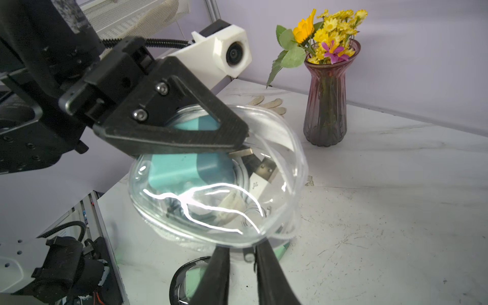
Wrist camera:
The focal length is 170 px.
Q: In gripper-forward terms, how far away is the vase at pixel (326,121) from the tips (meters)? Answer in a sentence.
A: The gripper's remaining advance to be level with the vase at pixel (326,121) is 0.326 meters.
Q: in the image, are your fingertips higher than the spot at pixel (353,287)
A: Yes.
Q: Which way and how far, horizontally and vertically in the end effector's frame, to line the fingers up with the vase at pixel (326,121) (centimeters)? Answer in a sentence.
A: Aligning the claw with the vase at pixel (326,121) in the gripper's own frame takes 19.7 centimeters right and 3.7 centimeters down.
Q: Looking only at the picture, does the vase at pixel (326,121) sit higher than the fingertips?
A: Yes.
